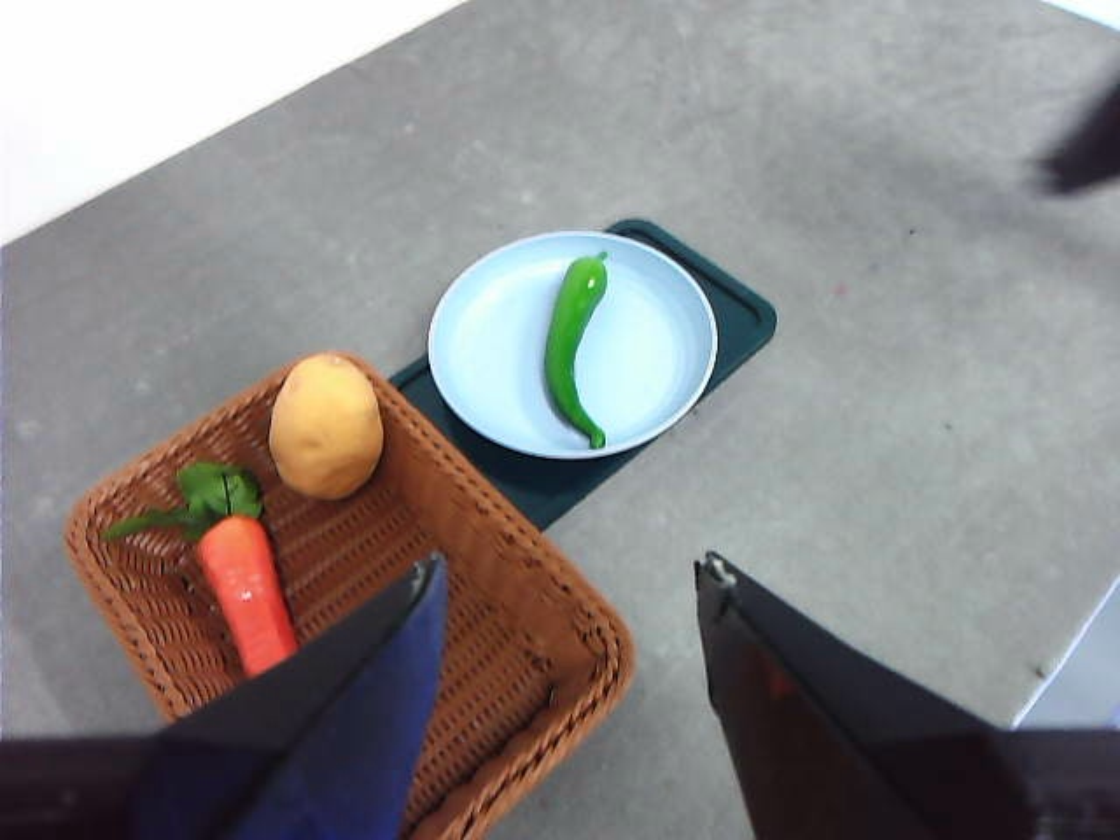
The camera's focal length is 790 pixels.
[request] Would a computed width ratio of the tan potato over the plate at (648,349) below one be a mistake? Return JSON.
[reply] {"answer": "no"}
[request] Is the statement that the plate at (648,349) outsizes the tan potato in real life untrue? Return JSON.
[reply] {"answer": "no"}
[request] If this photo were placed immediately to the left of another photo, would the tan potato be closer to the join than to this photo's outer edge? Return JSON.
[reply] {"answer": "no"}
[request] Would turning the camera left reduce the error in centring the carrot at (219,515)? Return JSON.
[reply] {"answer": "yes"}
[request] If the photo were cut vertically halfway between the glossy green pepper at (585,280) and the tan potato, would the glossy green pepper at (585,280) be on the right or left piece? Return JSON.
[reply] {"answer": "right"}
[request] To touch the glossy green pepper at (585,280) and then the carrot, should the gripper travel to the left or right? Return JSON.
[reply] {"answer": "left"}
